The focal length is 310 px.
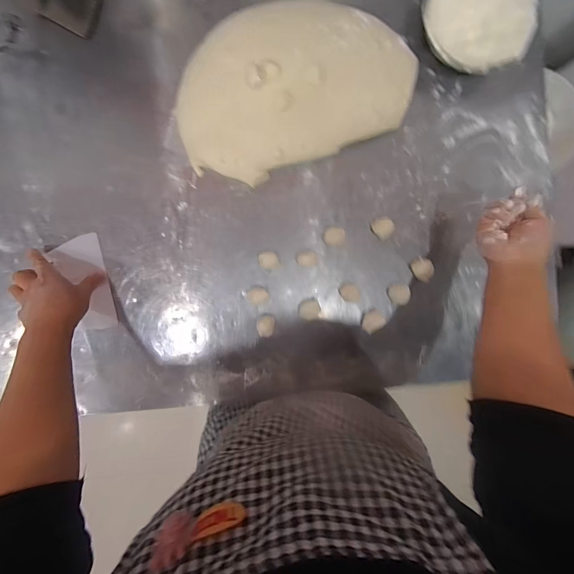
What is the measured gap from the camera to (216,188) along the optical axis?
0.494 metres

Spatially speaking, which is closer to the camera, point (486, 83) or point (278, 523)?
point (278, 523)

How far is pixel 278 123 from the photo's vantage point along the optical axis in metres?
0.449

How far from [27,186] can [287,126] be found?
0.424 meters

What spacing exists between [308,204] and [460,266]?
0.281 meters

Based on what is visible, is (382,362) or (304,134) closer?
(304,134)

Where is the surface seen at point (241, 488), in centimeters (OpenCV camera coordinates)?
(-3.7, 15.8, 26.2)

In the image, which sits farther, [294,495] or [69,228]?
[69,228]

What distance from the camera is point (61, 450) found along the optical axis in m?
0.341

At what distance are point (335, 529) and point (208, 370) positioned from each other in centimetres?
34.8

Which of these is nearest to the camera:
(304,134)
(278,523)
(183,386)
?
(278,523)

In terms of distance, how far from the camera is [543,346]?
358mm

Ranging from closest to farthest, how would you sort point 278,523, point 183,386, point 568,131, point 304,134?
1. point 278,523
2. point 304,134
3. point 183,386
4. point 568,131

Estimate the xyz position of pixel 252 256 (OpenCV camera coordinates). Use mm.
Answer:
(-59, -54, 512)

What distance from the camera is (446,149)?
21.04 inches

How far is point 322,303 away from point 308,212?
153mm

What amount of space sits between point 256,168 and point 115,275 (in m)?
0.281

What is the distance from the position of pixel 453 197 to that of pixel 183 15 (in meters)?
0.658

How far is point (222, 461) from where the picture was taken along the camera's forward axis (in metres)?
0.301

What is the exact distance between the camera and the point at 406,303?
539mm

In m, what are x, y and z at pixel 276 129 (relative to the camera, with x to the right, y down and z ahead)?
(-0.016, -0.239, 0.451)

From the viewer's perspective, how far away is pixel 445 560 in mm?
200

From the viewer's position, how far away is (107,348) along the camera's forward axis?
1.624 ft
